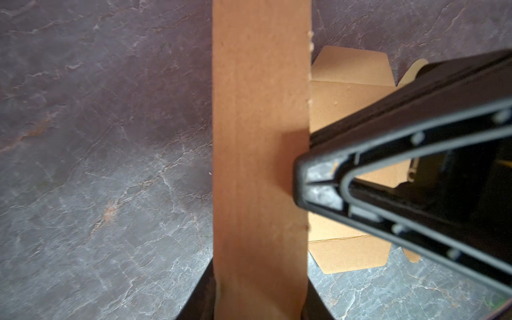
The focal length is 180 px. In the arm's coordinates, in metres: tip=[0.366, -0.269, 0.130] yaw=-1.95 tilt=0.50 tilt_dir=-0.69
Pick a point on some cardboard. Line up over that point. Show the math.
Cardboard: at (262, 31)
Going straight down, the gripper lands at: (235, 206)
Offset right in the picture ≈ -0.002 m
Offset up in the picture ≈ 0.093 m
Picture right, in the arm's axes = (cos(yaw), sin(yaw)) = (cos(-1.95), sin(-1.95)) = (-0.370, -0.929)
Picture up, in the arm's axes = (-sin(yaw), cos(yaw)) = (0.929, -0.370)
Move = offset right × picture right + offset up × picture up = -0.002 × (-0.370, -0.929) + 0.093 × (0.929, -0.370) = (0.087, -0.033) m
Goal = tip + move = (0.366, -0.269) + (0.087, -0.033) = (0.453, -0.302) m
Length of the move = √(0.087² + (-0.033)²) = 0.093 m
Lined up already (within 0.02 m)? 0.093 ≥ 0.02, so no
